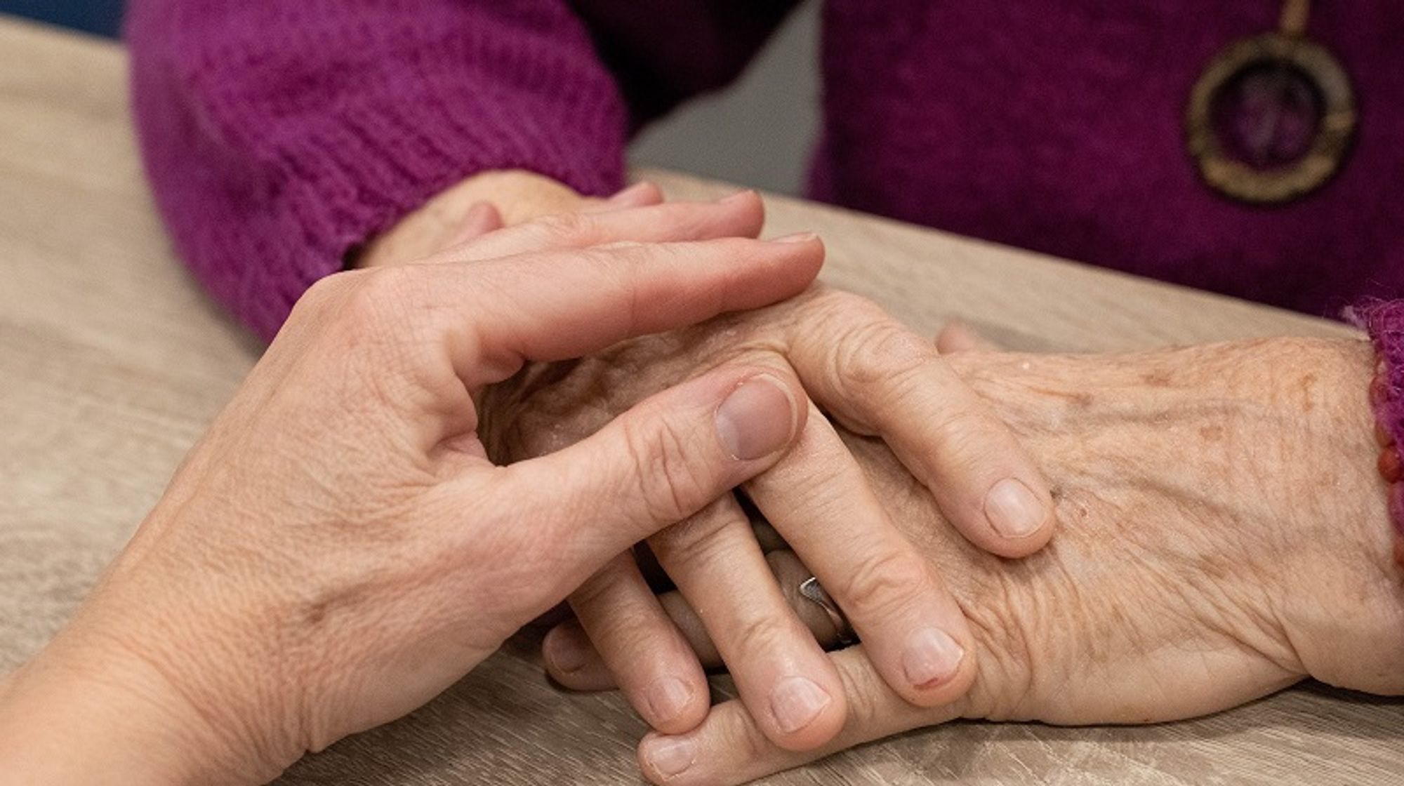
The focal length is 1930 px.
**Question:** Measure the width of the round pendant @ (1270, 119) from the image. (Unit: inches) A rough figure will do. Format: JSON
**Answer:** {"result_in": 2}

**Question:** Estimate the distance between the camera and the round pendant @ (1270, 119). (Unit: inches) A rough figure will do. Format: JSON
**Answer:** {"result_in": 21}

